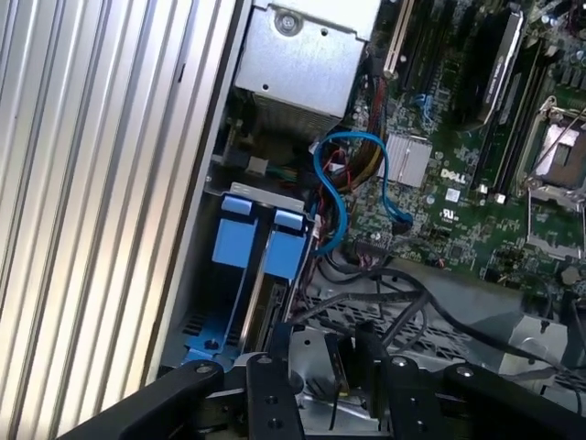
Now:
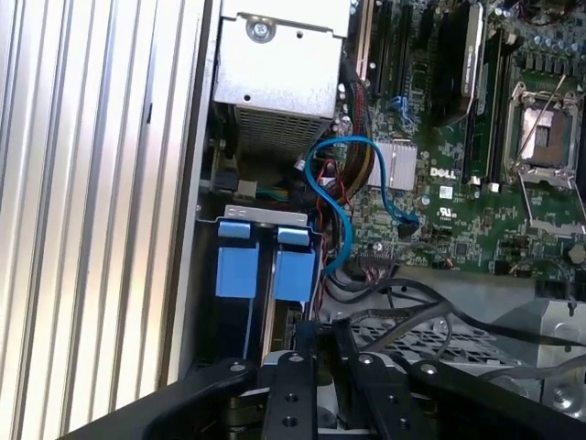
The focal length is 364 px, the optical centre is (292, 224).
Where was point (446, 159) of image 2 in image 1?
[459, 163]
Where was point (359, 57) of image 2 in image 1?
[391, 48]
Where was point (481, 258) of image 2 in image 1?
[474, 264]
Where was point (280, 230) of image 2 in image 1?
[278, 212]
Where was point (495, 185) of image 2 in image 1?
[502, 196]
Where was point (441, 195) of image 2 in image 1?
[447, 197]
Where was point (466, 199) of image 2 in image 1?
[471, 205]
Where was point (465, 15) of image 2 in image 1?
[504, 22]
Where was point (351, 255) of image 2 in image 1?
[349, 239]
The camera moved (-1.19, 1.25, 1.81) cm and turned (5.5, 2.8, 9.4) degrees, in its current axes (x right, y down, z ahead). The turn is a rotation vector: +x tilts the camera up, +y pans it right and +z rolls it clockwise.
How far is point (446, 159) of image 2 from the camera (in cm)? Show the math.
In image 1: (459, 163)
Lens distortion: small
Without the rotation = (459, 163) rotated by (-5.5, -2.8, -9.4) degrees = (427, 175)
Disparity in x = 427 − 446 = -19 px
Pixels from centre = 427 − 292 = 135 px
Depth = (focal length × move right − pixels from centre × move ahead) / disparity = (364 × (-1.19) − 135 × 1.81) / (-19) = (-433.16 − 244.35) / (-19) = -677.51 / (-19) = 35.7 cm
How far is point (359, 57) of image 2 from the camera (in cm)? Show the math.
In image 1: (391, 48)
Lens distortion: small
Without the rotation = (391, 48) rotated by (-5.5, -2.8, -9.4) degrees = (343, 79)
Disparity in y = 79 − 57 = 22 px
Pixels from centre = 79 − 224 = -145 px
Depth = (focal length × move down − pixels from centre × move ahead) / disparity = (364 × 1.25 − (-145) × 1.81) / 22 = (455 − (-262.45)) / 22 = 717.45 / 22 = 32.6 cm
